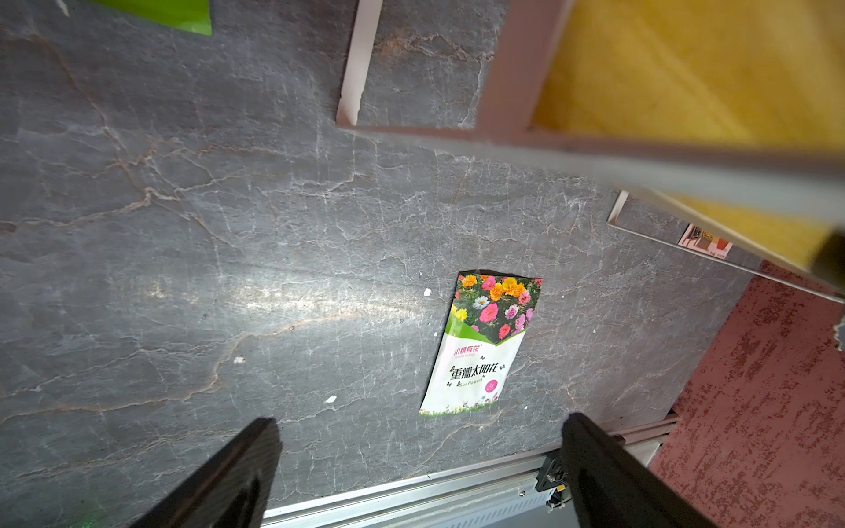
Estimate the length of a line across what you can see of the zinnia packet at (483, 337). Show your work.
True size ~ 15.0 cm
Endpoints: (462, 412), (502, 275)
Apparent size = sqrt((502 - 462)**2 + (412 - 275)**2) = 143 px
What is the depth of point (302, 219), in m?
0.188
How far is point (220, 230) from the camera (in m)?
0.172
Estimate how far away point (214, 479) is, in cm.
6.9
